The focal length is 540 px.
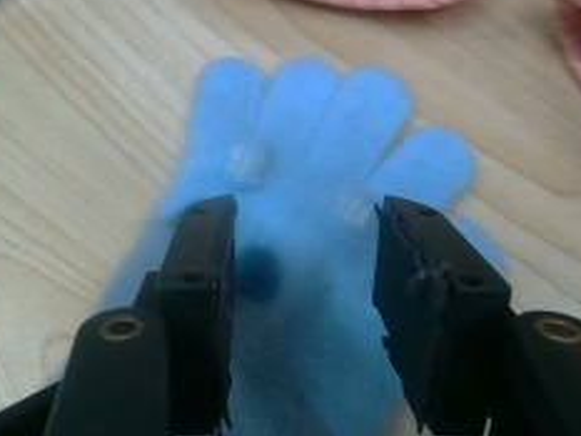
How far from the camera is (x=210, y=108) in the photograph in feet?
0.49

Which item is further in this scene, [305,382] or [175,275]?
[305,382]

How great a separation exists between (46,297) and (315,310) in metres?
0.07

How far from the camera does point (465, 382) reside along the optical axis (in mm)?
75

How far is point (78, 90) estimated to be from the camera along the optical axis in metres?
0.15

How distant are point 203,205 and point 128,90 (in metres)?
0.07

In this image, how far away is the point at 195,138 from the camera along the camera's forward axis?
0.14 m

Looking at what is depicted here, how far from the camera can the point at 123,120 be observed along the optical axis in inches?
5.84

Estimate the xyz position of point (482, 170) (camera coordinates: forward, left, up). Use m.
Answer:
(0.150, -0.052, 0.013)

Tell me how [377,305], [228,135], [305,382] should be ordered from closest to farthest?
[377,305], [305,382], [228,135]

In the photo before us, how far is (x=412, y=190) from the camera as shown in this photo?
14.4 cm

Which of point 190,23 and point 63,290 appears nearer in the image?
point 63,290

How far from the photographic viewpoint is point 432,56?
165 millimetres

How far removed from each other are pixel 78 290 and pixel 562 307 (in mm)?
117

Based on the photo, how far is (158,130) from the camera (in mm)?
148

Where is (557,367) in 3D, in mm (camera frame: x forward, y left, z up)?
(63, -30, -17)

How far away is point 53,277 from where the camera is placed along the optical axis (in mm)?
129

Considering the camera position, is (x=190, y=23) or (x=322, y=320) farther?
(x=190, y=23)

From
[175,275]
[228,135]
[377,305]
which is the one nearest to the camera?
[175,275]

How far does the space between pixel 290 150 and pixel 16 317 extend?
79 mm

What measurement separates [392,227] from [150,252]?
0.07 m

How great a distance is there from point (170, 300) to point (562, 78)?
143 millimetres

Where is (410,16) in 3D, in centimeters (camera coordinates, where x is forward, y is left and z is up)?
(17.0, -3.7, 6.3)
